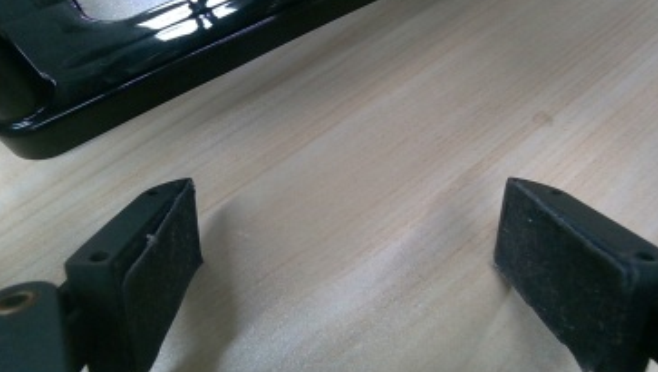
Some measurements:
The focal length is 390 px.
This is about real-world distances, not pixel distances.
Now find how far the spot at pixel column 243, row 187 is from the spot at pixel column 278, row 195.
1.0 cm

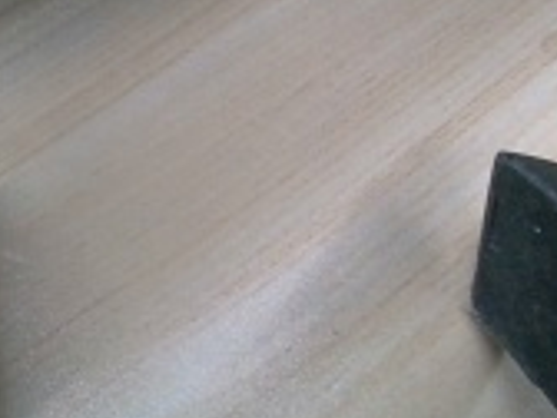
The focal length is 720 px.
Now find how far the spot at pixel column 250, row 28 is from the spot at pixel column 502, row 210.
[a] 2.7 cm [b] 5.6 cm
b

